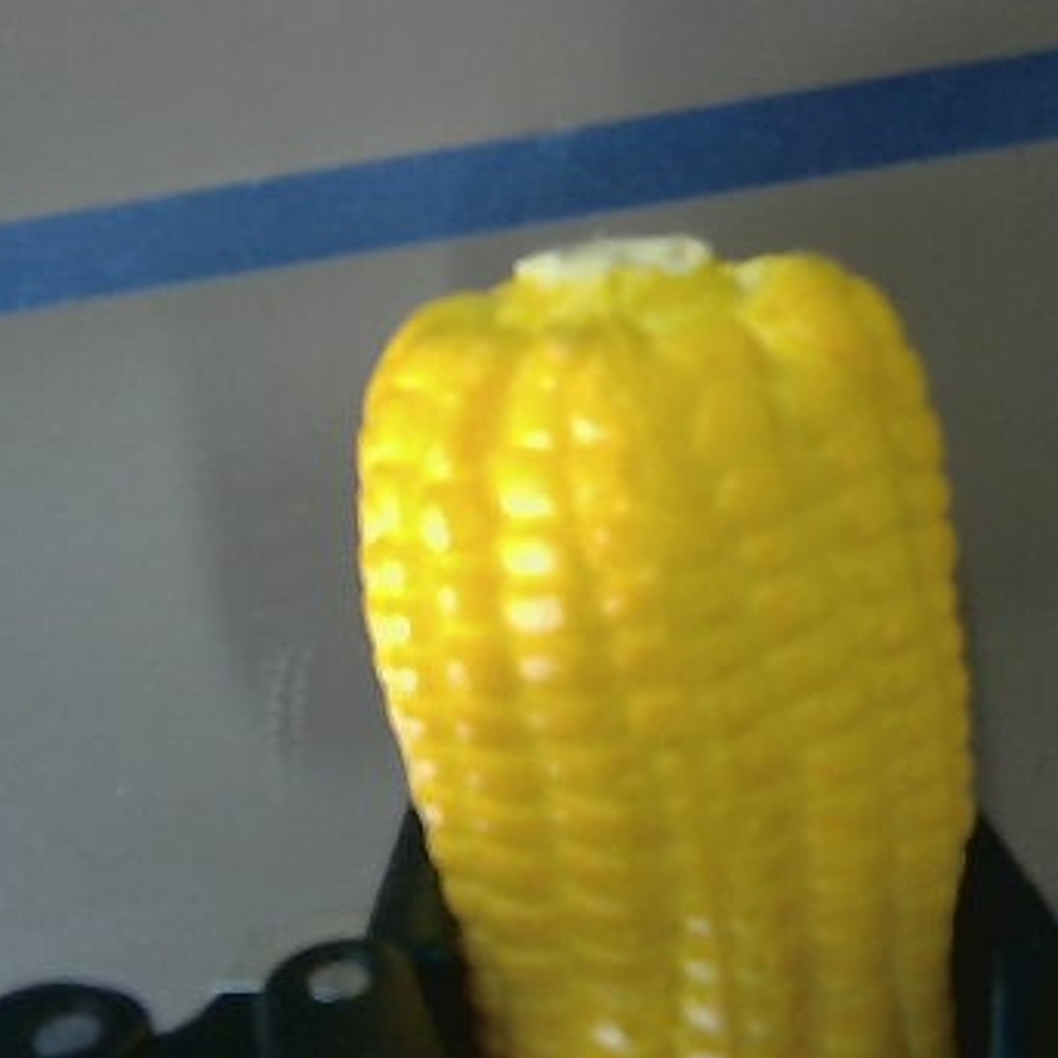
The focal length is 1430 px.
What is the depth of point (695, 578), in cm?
11.5
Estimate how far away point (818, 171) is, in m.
0.16
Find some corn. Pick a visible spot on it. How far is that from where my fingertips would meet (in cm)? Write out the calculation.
Where the fingertips would meet: pixel (680, 838), depth ≈ 16.0 cm
Corn: pixel (661, 599), depth ≈ 11.4 cm
Forward = object depth - fingertip depth = 11.4 - 16.0 = -4.6 cm
Right of the fingertips ≈ -0.5 cm
Down from the fingertips ≈ -3.6 cm
Straight-line distance = √(forward² + right² + down²) = √((-4.6)² + (-0.5)² + (-3.6)²) = 5.9 cm
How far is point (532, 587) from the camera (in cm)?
11.5
